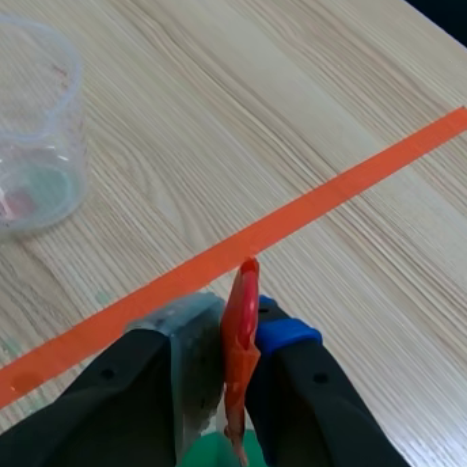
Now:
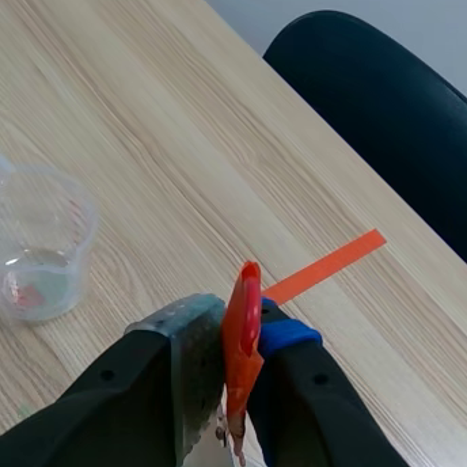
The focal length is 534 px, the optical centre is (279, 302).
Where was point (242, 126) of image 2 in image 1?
out of view
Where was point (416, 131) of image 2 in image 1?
out of view
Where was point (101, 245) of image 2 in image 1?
[109, 141]
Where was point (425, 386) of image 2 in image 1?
out of view
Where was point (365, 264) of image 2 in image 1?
[454, 148]
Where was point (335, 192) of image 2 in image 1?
[407, 65]
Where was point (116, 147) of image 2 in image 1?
[126, 29]
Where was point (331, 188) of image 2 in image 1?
[402, 61]
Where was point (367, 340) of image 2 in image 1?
[464, 241]
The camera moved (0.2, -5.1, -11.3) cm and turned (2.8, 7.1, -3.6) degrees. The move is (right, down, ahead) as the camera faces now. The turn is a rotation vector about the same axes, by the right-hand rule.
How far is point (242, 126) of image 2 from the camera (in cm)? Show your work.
Match in image 1: out of view, so can't triangulate
Depth ~ 58.5 cm
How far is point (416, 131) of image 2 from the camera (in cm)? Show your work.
Match in image 1: out of view, so can't triangulate
Depth ~ 60.4 cm
